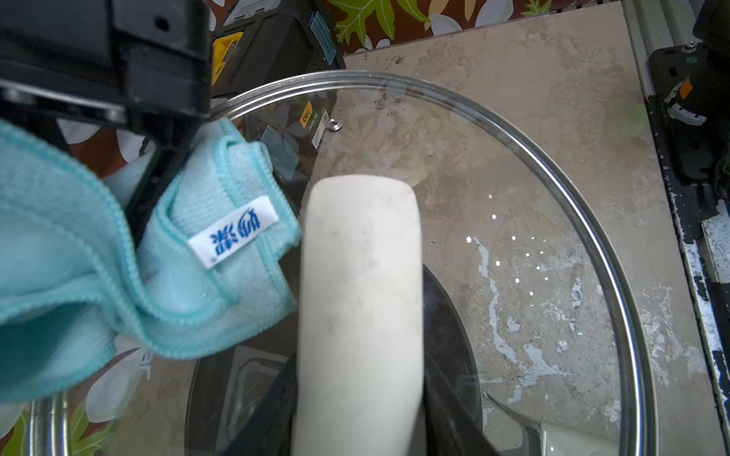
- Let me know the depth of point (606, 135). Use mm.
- Approximately 344 mm.
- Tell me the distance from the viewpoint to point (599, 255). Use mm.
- Looks like 135 mm.
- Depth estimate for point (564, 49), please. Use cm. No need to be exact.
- Point (564, 49) sits about 42 cm away.
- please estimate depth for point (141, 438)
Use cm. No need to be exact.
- About 39 cm from the camera.
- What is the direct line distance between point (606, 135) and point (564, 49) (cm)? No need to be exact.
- Best guess: 18 cm.
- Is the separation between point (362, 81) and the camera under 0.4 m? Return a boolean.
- True
